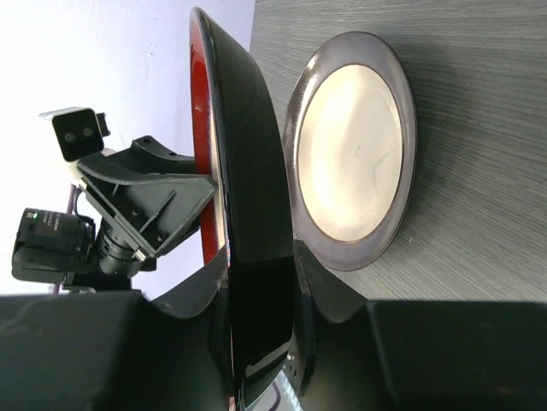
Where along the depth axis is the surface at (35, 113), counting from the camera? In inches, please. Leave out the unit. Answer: 21.5
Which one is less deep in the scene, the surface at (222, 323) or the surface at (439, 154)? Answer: surface at (222, 323)
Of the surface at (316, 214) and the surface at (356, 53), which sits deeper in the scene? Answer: surface at (316, 214)
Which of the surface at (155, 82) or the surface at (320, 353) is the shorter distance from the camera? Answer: surface at (320, 353)
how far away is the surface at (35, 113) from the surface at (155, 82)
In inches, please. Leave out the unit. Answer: 7.8
